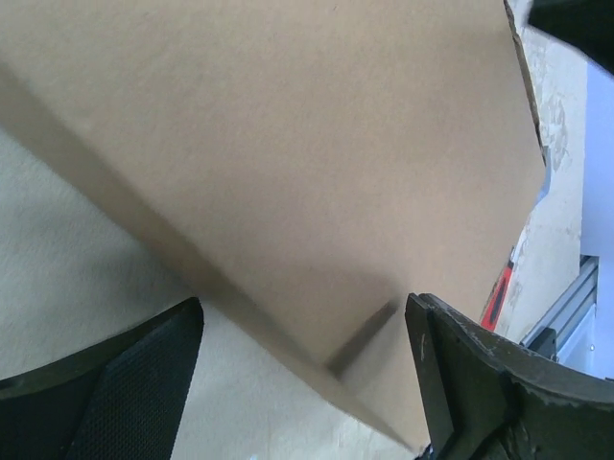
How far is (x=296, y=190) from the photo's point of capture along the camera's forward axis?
0.376 feet

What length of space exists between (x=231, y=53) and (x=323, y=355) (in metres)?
0.089

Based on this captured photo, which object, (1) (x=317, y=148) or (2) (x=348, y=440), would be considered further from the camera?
(2) (x=348, y=440)

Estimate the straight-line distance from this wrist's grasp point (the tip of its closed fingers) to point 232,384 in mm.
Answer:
64

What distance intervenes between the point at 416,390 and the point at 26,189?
155 mm

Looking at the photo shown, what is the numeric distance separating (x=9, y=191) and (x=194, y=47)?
7.5 centimetres

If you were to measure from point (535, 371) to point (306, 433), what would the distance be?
0.547 ft

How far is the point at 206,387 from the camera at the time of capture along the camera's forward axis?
0.173 m

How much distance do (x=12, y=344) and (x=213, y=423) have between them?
0.084 metres

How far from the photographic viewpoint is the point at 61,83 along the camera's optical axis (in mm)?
76

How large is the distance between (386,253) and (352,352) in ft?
0.117

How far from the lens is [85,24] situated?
77mm

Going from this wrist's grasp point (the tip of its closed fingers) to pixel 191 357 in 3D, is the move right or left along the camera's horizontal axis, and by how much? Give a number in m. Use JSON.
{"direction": "left", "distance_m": 0.038}

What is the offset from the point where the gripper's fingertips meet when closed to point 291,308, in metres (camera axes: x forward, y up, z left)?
(-0.031, 0.003, 0.006)

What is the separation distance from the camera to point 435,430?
0.390 ft

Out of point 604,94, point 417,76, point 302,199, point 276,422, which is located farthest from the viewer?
point 604,94

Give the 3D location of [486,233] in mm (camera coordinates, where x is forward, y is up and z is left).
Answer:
(197, -2, -88)

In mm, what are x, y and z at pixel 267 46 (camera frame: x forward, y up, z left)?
(104, 46, 10)

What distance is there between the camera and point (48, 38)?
0.243ft

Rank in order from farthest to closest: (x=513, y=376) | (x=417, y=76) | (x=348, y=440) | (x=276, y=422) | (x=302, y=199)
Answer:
(x=348, y=440)
(x=276, y=422)
(x=417, y=76)
(x=302, y=199)
(x=513, y=376)

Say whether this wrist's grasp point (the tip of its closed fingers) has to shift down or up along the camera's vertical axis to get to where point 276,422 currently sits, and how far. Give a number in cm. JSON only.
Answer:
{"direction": "down", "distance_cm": 6.8}

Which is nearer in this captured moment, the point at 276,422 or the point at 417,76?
the point at 417,76

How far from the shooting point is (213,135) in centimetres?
9.7

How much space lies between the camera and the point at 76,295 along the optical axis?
0.452 feet

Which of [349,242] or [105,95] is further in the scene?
[349,242]

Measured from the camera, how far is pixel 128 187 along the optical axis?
0.086 meters

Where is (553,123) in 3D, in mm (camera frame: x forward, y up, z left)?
(414, 112, -258)
